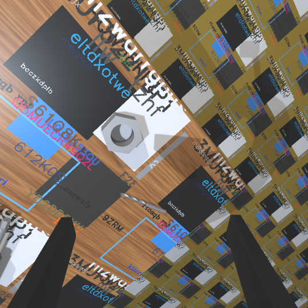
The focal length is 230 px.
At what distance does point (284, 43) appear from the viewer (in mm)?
944

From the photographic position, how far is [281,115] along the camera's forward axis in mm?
1066

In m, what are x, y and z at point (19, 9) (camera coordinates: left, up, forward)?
(0.119, 0.128, 0.203)

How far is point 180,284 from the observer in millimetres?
1317

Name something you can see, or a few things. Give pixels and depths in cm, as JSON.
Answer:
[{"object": "nut", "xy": [121, 144], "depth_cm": 25.3}]

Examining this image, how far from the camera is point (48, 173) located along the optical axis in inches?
10.23

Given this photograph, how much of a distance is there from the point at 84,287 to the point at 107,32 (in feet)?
1.094

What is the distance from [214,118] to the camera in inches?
39.21

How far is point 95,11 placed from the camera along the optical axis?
21.6cm

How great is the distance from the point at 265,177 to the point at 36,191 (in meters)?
1.161

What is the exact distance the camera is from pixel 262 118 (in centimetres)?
104.7

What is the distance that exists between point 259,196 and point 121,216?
3.621 ft

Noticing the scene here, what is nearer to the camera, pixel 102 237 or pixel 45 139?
pixel 45 139

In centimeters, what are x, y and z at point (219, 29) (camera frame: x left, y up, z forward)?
(-25.0, 47.6, 86.8)

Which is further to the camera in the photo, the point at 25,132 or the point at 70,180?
the point at 70,180

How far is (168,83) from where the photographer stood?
0.899 metres

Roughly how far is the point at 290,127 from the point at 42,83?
1168 millimetres

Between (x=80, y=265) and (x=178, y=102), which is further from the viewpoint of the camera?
(x=80, y=265)
